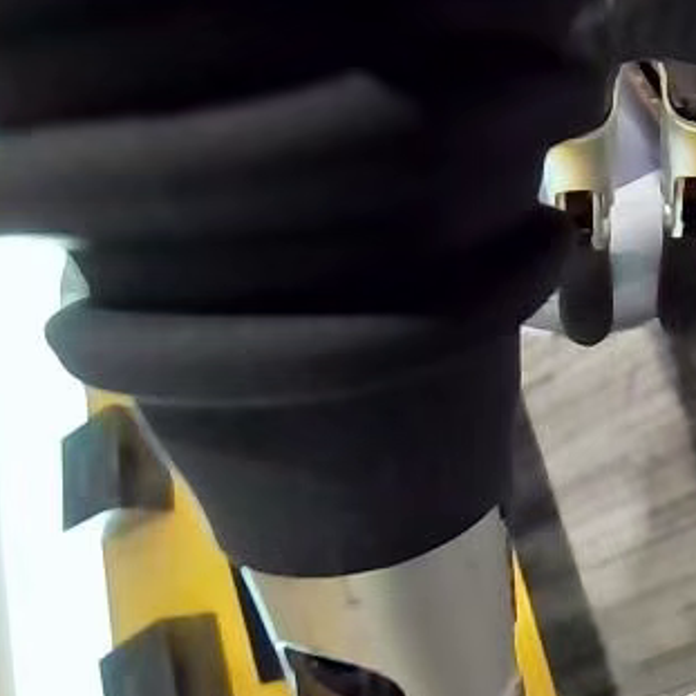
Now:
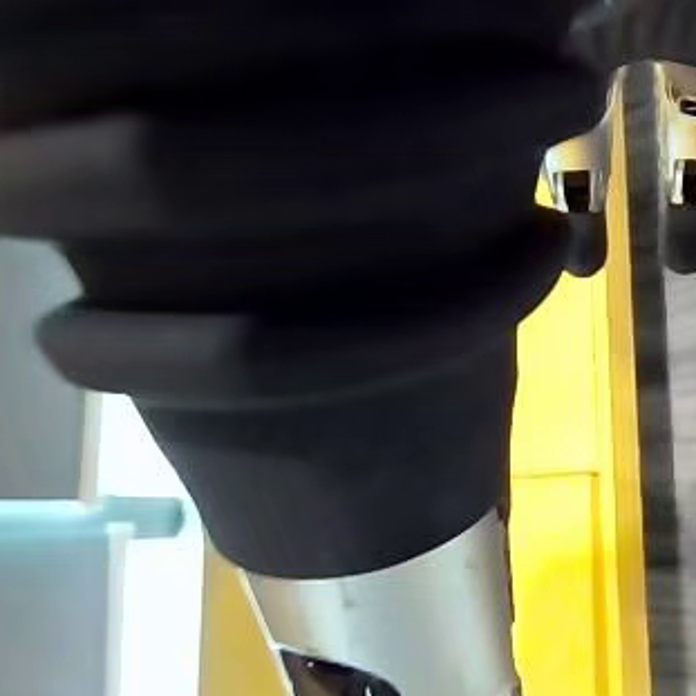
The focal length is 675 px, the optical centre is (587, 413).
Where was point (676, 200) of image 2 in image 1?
on the gripper
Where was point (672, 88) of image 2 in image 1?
on the gripper
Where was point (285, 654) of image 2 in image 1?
on the gripper
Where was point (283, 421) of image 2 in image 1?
on the gripper
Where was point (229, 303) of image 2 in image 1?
on the gripper
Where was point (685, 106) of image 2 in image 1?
on the gripper
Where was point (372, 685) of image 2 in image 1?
on the gripper
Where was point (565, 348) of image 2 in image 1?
hidden
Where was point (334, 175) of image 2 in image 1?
on the gripper
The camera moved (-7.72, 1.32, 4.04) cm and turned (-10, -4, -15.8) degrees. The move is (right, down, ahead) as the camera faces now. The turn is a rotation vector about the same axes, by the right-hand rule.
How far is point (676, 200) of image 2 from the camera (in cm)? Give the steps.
Same point in image 1: it moves with the camera, so can't triangulate
Depth ≈ 17.6 cm
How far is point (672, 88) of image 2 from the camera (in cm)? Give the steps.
Same point in image 1: it moves with the camera, so can't triangulate
Depth ≈ 14.2 cm
